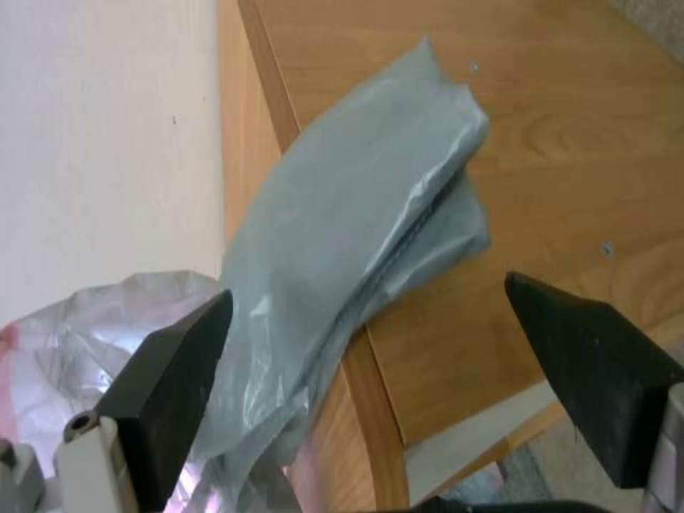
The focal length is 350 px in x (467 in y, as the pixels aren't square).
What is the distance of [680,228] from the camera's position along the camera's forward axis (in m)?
0.218

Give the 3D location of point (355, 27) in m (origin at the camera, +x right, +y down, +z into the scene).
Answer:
(0.010, -0.122, 0.244)

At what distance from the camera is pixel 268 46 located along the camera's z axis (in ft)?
0.692

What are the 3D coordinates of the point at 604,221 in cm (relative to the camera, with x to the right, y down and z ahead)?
(15.4, -1.6, 20.1)

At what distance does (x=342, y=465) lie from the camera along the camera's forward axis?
13.6cm

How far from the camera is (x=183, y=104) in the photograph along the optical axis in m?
0.383

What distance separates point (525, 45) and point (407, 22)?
0.374 feet

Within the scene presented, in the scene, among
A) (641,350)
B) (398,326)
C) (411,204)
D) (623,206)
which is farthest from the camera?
(623,206)

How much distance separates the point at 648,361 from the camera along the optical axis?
7.5 cm

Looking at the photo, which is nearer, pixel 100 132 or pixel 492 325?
pixel 492 325

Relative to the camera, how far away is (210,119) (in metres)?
0.404

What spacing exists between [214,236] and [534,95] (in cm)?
43.0

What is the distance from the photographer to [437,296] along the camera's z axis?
0.145 m

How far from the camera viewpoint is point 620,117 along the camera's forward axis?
27.8 cm

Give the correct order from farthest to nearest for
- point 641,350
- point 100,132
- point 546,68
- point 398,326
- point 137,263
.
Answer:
point 137,263 → point 100,132 → point 546,68 → point 398,326 → point 641,350

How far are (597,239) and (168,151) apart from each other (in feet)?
1.379

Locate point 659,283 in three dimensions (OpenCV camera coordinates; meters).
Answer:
(0.173, 0.011, 0.186)

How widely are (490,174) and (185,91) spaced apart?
32.8 centimetres

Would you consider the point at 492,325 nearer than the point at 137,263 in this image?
Yes

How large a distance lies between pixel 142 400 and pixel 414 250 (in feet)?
0.264

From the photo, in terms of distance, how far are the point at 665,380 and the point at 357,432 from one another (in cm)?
8.2

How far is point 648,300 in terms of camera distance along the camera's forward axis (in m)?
0.178

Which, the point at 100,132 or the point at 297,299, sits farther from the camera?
the point at 100,132
